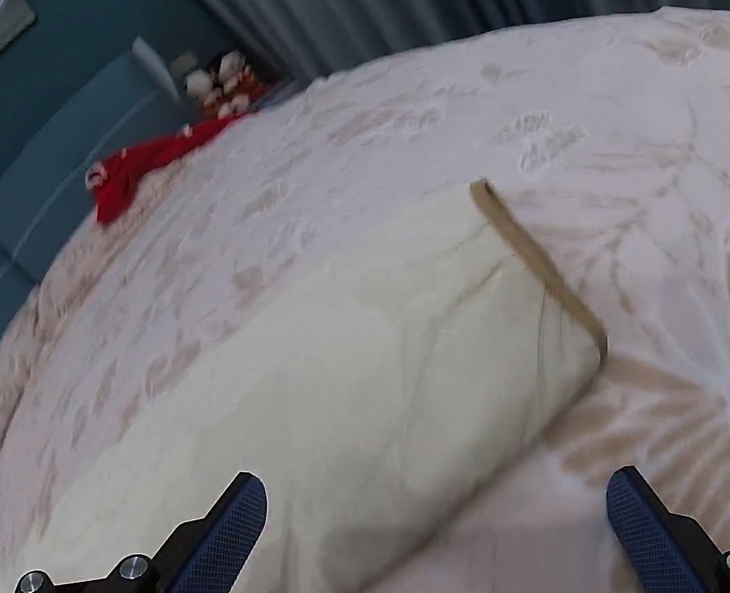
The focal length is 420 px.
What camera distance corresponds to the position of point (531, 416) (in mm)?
117

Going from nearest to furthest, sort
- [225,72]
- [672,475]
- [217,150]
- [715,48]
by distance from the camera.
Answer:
[672,475]
[715,48]
[217,150]
[225,72]

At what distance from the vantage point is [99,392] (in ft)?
1.365

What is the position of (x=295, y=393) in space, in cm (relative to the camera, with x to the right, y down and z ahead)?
(-3.2, 4.3, 18.9)

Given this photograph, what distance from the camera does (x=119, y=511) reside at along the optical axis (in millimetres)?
231

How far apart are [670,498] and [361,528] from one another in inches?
3.76

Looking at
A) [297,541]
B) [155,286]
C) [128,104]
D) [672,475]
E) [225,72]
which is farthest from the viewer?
[225,72]

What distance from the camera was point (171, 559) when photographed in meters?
0.071

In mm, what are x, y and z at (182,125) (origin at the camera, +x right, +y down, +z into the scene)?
(-776, -723, 1563)

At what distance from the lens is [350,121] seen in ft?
1.556

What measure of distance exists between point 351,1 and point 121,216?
993 millimetres

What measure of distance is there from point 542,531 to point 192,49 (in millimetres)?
2252

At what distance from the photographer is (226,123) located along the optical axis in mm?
1279

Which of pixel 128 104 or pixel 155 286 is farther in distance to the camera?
pixel 128 104

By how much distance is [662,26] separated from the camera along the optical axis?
0.269 meters

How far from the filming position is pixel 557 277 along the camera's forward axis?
0.122 m

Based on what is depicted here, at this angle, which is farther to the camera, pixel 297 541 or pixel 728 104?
pixel 728 104

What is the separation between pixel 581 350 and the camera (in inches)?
4.57

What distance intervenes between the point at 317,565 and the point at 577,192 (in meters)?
0.189

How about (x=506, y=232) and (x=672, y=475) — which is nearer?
(x=672, y=475)

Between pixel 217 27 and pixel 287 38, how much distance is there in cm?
61.1

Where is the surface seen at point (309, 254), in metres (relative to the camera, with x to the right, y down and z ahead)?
(-0.038, -0.028, 0.285)

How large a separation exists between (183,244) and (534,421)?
562 millimetres
